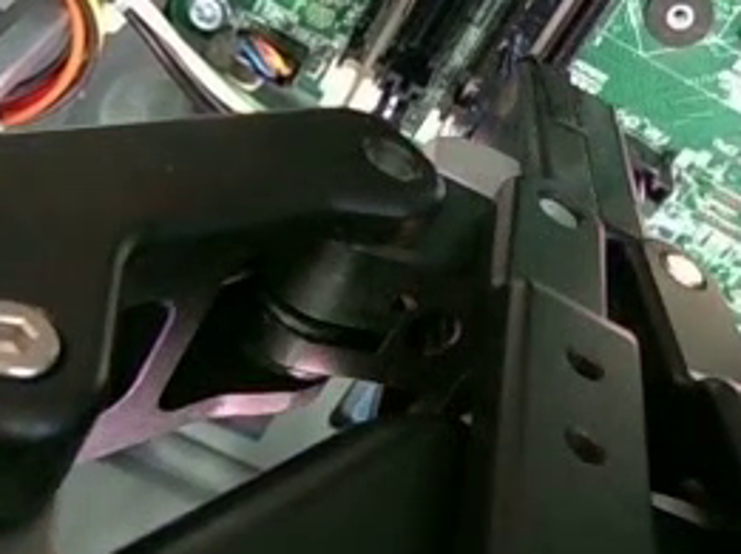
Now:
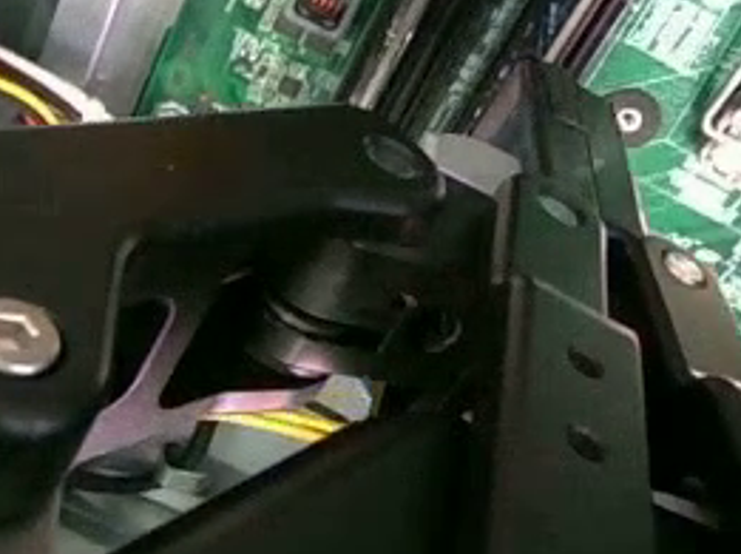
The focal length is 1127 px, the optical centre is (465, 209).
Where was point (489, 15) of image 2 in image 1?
out of view
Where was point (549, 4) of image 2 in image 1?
out of view
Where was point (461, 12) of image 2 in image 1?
out of view
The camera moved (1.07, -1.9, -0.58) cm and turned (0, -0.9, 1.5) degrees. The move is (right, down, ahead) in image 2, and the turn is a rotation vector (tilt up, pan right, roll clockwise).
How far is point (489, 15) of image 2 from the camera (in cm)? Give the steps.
In image 1: out of view, so can't triangulate
Estimated depth ~ 19.1 cm
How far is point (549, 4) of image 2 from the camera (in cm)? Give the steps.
In image 1: out of view, so can't triangulate
Estimated depth ~ 18.6 cm
